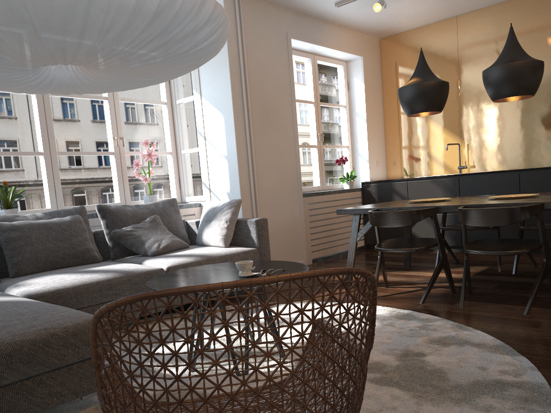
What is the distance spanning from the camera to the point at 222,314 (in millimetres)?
2355

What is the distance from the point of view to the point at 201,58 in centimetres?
227

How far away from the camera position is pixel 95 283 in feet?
10.1

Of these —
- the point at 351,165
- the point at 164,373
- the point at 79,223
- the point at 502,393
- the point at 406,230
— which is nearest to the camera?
the point at 164,373

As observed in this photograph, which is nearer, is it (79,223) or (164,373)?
(164,373)

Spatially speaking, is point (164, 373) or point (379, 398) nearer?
point (164, 373)

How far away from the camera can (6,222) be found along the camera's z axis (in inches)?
136

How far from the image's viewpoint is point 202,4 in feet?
6.12

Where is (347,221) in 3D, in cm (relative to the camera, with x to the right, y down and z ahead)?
(92, 19, 622)

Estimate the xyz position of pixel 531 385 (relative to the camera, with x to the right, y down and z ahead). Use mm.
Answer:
(1054, 735, 1967)

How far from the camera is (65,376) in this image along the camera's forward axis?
6.30 feet

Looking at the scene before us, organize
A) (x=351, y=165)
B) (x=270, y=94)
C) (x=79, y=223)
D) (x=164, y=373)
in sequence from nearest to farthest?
1. (x=164, y=373)
2. (x=79, y=223)
3. (x=270, y=94)
4. (x=351, y=165)

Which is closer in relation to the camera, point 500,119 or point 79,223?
point 79,223

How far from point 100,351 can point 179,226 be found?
3.55m

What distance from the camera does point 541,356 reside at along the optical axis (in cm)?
228

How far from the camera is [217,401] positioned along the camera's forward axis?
5.25ft

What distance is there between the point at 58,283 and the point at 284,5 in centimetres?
374

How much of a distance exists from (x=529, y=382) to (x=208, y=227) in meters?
2.86

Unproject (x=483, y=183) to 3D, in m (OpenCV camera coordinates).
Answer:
(2.25, -0.25, 5.34)

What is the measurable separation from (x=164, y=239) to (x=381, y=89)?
13.5ft

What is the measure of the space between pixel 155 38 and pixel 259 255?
2.54 m

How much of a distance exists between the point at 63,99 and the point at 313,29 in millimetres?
50220

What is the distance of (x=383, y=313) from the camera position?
3.20m
